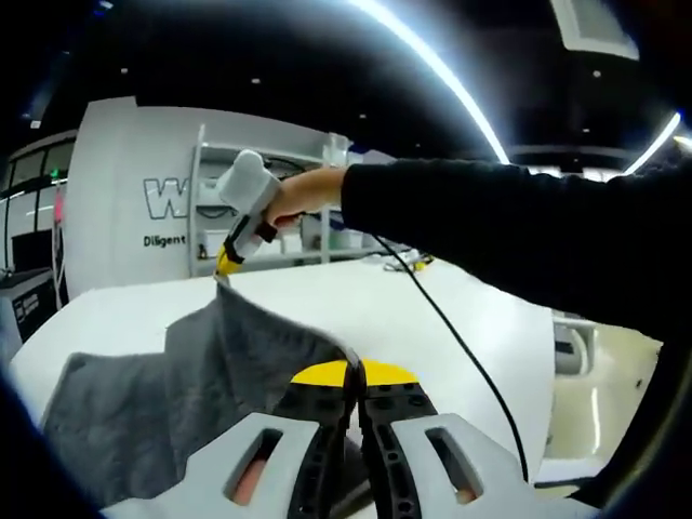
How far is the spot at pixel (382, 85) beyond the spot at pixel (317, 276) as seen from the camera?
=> 47.7 inches
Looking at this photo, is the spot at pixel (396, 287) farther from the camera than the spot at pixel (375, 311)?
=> yes
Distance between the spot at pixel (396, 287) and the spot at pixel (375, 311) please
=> 10.7 inches
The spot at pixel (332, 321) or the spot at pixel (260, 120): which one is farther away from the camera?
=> the spot at pixel (260, 120)
